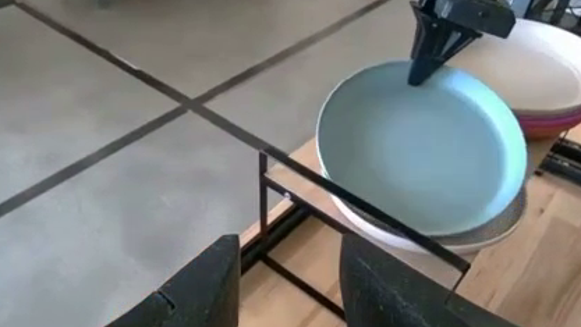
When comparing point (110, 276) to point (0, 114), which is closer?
point (110, 276)

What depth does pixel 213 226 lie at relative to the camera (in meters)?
1.706

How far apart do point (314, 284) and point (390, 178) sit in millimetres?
167

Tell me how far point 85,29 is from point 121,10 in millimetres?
370

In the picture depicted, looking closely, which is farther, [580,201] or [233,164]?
[233,164]

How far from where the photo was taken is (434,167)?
44.6cm

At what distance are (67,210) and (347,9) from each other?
2529 millimetres

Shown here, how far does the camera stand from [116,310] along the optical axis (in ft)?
4.592

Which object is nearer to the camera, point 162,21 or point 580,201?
point 580,201

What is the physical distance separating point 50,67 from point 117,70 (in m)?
0.406

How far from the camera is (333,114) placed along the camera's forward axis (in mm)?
446

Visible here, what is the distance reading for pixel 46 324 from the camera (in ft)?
4.418

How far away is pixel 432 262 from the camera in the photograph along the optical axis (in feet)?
1.237

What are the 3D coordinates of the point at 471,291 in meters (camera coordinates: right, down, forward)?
(0.209, 0.149, 0.535)

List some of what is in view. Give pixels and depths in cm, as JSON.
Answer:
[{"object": "cream plate", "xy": [502, 224], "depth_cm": 39.9}]

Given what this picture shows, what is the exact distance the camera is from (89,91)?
2.403 metres

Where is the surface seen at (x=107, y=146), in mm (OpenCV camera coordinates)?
(-852, -78, 2048)

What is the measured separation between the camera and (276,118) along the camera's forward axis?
2.290 m
